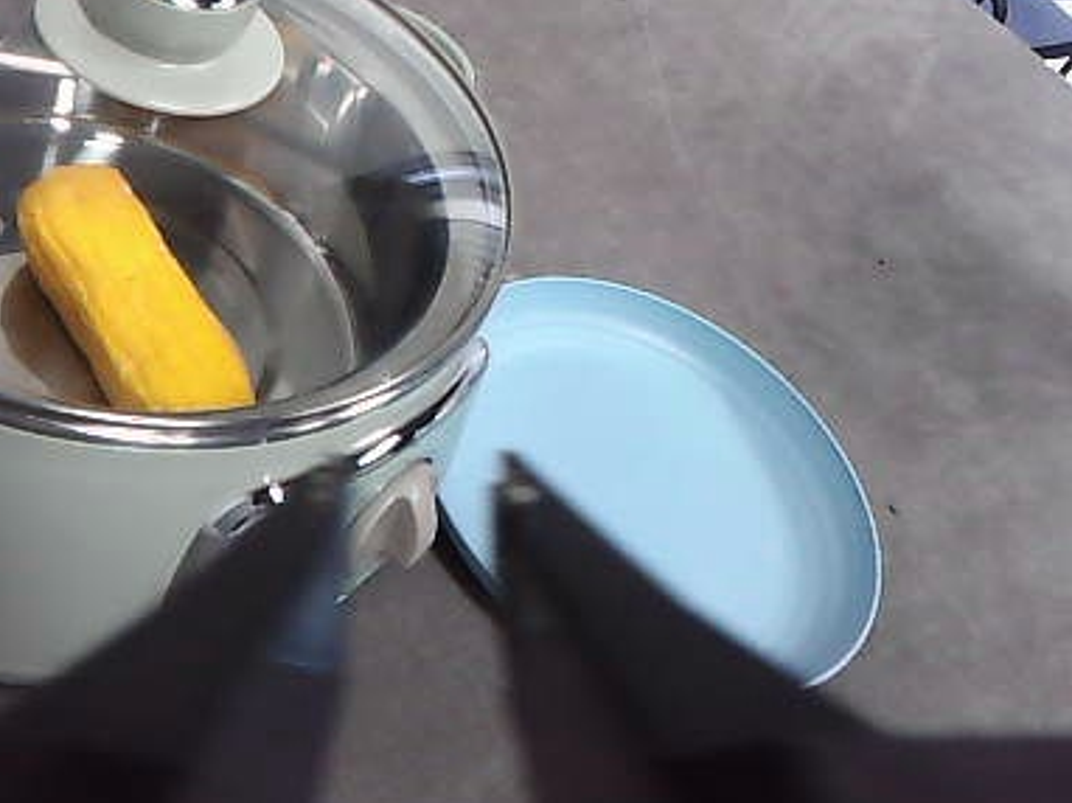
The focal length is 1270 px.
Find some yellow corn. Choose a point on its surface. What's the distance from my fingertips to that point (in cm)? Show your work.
Where the fingertips would meet: pixel (421, 495), depth ≈ 13.3 cm
Yellow corn: pixel (155, 341), depth ≈ 40.4 cm
Forward = object depth - fingertip depth = 40.4 - 13.3 = 27.1 cm
Right of the fingertips ≈ -8.4 cm
Down from the fingertips ≈ 0.6 cm
Distance = sqrt(forward^2 + right^2 + down^2) = sqrt(27.1^2 + (-8.4)^2 + 0.6^2) = 28.4 cm
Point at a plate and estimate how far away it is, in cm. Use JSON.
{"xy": [641, 411], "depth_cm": 55.2}
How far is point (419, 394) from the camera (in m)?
0.35
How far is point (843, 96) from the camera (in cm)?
84.0
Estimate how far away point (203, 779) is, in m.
0.10
